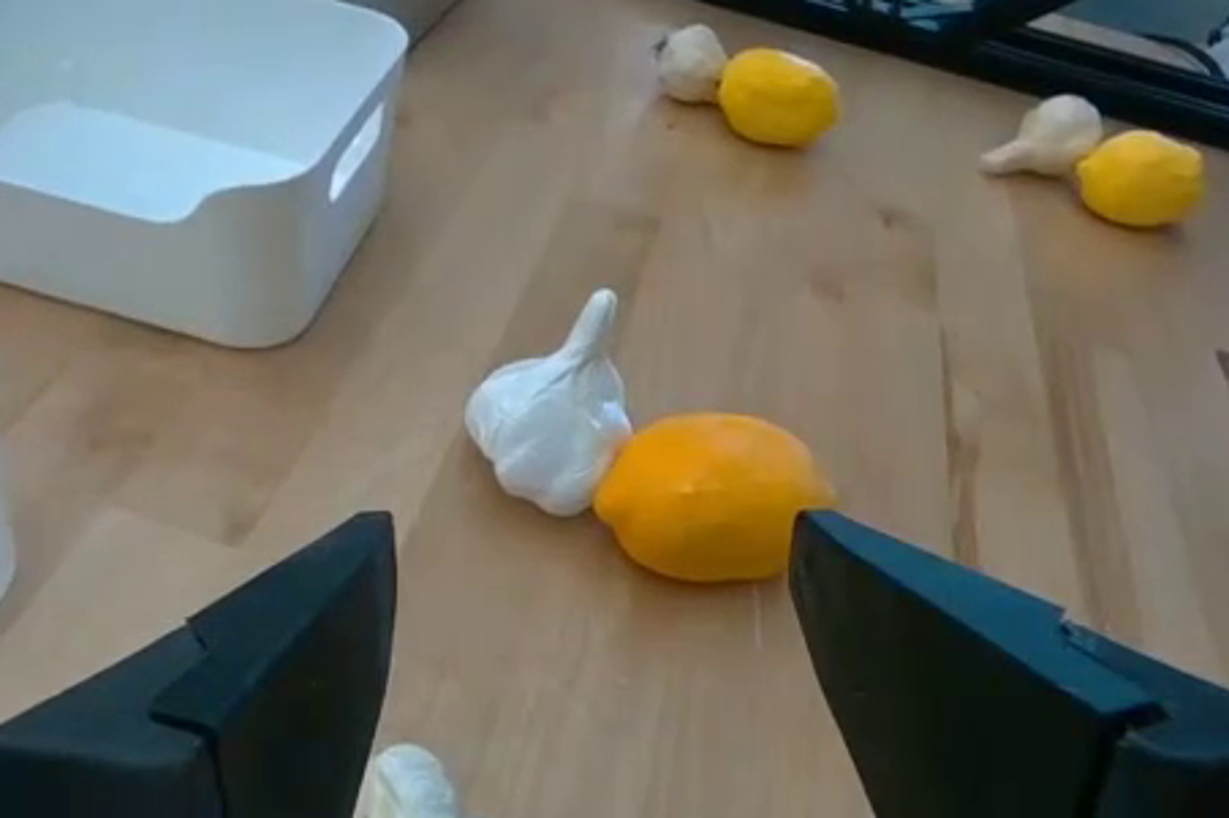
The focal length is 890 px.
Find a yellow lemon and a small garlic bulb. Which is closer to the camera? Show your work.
Yellow lemon: pixel (713, 479), depth ≈ 26.9 cm
Small garlic bulb: pixel (689, 52), depth ≈ 50.0 cm
Depths: 26.9 < 50.0
Closer: yellow lemon
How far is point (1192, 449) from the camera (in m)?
0.381
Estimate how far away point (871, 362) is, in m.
0.387
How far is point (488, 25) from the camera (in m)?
0.555
